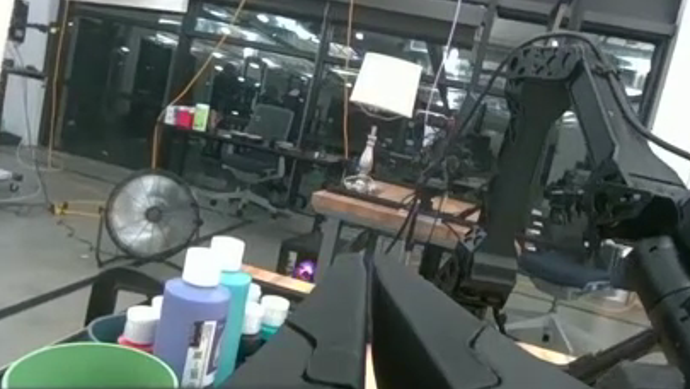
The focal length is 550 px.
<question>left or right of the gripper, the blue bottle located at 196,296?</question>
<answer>Should be left.</answer>
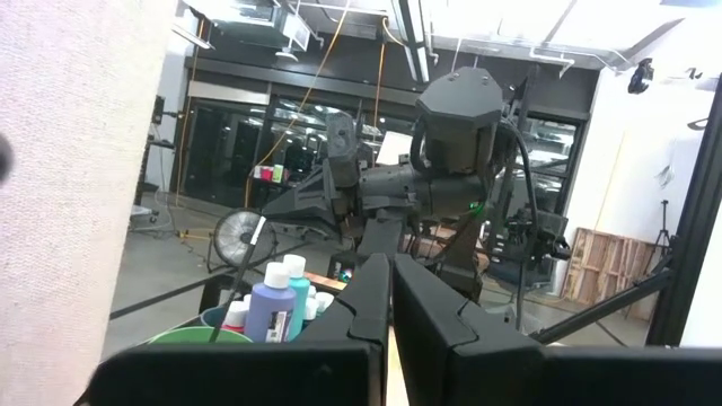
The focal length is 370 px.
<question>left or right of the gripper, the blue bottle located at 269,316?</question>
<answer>Should be left.</answer>
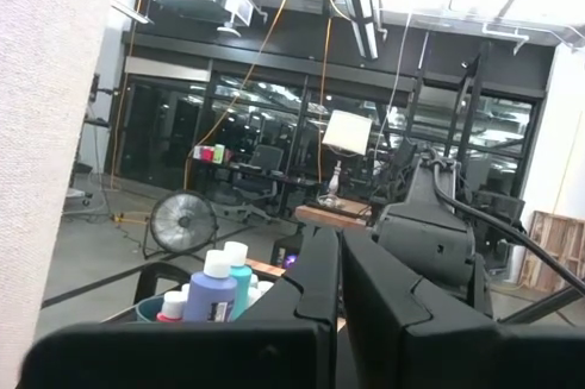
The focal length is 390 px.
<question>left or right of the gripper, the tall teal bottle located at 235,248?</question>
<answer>Should be left.</answer>
